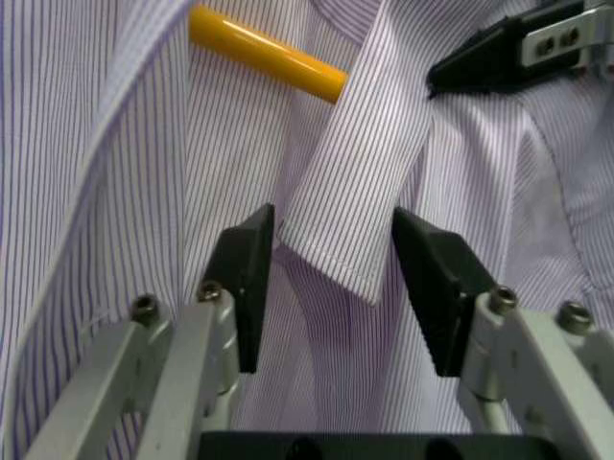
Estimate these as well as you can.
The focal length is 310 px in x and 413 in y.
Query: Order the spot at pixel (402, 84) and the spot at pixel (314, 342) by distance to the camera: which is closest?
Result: spot at pixel (402, 84)
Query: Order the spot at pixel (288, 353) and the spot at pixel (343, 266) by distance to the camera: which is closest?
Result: spot at pixel (343, 266)
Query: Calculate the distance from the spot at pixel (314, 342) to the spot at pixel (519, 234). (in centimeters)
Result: 12.1
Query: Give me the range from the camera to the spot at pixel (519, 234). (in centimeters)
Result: 17.0
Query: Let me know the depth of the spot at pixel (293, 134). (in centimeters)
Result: 16.0
